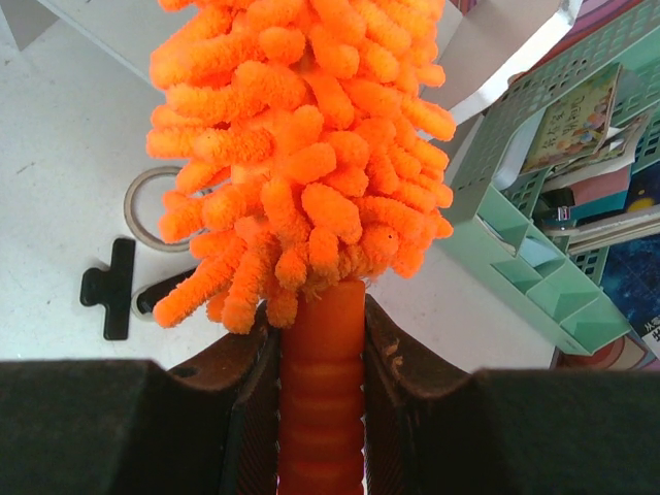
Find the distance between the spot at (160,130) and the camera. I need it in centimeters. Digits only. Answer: 10.3
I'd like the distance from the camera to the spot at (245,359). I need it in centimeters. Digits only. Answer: 8.3
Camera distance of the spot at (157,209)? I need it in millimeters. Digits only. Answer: 435
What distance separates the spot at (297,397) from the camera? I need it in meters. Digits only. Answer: 0.105
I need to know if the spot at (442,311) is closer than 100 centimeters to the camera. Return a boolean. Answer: true
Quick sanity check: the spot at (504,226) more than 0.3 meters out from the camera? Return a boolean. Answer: true
